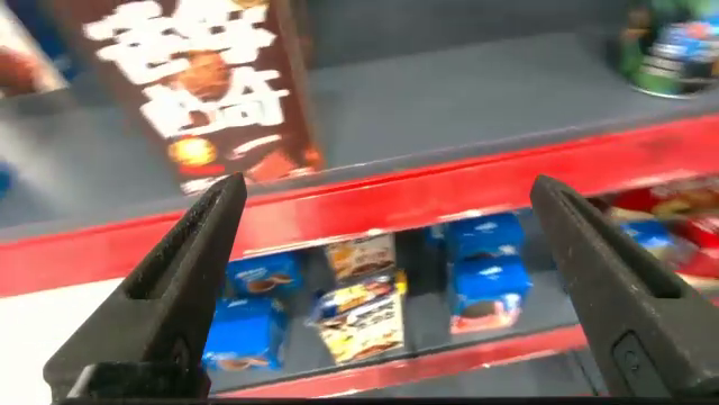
1. The point at column 625, row 316 — depth?
Estimated at 7.9 cm.
2. Report the depth value at the brown box located at column 214, row 91.
Somewhere near 17.9 cm.
3. farther from camera: the point at column 692, row 336 than the point at column 398, row 183? Answer yes or no.
no
4. what depth is the point at column 428, row 296 at
Roughly 58.8 cm from the viewpoint.
